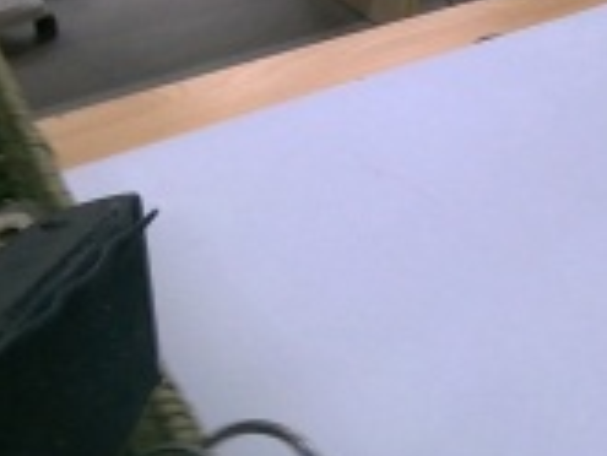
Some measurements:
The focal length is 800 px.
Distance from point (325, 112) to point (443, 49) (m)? 0.148 m
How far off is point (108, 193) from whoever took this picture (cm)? 44.4 cm
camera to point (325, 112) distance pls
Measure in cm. 49.8 cm
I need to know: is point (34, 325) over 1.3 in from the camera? yes
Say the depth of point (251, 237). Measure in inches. 16.1 in
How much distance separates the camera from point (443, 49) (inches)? 23.4 in
